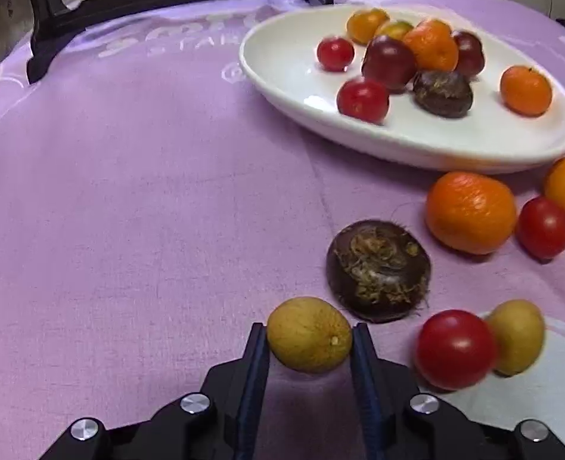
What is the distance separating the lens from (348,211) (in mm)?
175

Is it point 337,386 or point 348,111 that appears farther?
point 348,111

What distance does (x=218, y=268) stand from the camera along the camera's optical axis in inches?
6.17

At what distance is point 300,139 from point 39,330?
17.3 centimetres

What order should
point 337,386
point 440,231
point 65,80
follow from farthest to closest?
1. point 65,80
2. point 440,231
3. point 337,386

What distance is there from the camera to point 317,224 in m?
0.171

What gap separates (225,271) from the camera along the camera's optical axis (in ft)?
0.511

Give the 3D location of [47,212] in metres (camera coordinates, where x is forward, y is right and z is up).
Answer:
(0.182, -0.137, 0.011)

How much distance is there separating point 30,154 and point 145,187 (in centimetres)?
12.0

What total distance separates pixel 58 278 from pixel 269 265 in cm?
10.4

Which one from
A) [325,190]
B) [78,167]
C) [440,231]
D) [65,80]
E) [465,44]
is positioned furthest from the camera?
[65,80]

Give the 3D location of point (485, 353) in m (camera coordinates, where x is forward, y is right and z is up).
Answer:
(0.106, 0.069, -0.042)

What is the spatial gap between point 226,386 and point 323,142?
15.7cm

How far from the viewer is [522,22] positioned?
39.0cm

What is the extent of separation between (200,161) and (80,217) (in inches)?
2.93

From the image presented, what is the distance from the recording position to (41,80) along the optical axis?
320 millimetres

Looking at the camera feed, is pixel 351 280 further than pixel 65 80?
No

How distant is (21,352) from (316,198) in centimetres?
16.2

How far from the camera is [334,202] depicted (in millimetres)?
179

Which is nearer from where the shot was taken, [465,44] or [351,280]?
[351,280]

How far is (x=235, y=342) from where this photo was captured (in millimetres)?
135

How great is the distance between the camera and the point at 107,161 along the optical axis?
0.207 meters

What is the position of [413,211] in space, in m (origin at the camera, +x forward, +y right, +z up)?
(0.175, 0.065, 0.010)
